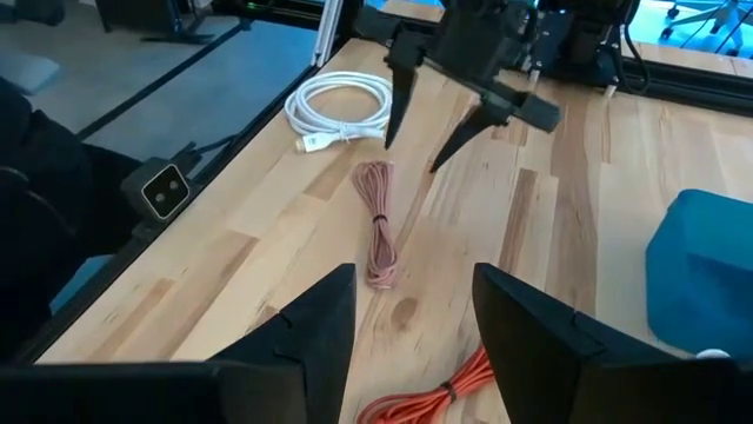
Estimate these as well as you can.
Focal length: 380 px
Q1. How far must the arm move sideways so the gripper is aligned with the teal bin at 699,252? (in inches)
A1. Around 11.5 inches right.

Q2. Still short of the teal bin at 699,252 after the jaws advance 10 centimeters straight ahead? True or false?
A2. True.

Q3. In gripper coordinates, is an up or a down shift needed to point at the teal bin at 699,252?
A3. Move down.

